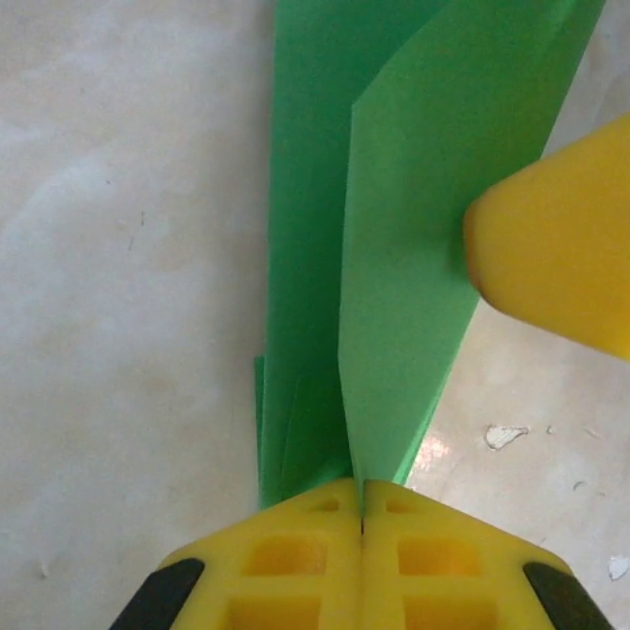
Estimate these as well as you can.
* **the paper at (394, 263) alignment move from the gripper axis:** Right by 5 millimeters and up by 42 millimeters.
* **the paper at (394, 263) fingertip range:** 44 millimeters.
